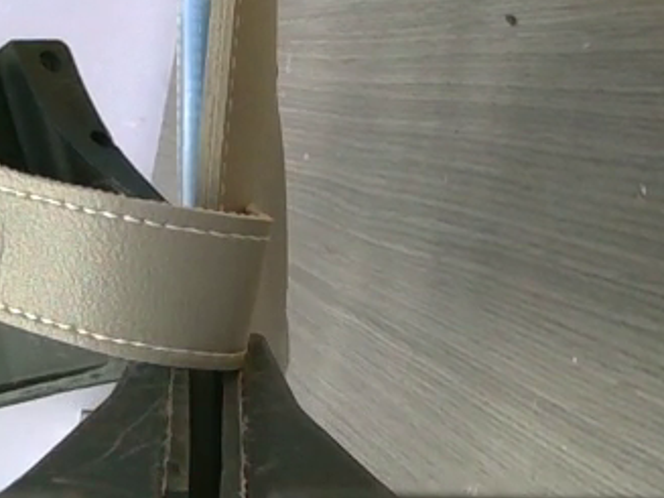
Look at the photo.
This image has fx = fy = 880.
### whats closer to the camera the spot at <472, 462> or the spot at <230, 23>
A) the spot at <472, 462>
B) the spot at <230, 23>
B)

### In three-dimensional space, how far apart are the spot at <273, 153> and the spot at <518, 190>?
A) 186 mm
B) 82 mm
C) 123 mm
A)

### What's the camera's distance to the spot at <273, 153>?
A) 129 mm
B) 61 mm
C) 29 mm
A)

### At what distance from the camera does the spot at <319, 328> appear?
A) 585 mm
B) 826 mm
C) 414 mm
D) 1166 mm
C)

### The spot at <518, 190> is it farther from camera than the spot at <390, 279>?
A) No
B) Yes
A)

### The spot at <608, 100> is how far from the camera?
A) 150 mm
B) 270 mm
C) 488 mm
B)

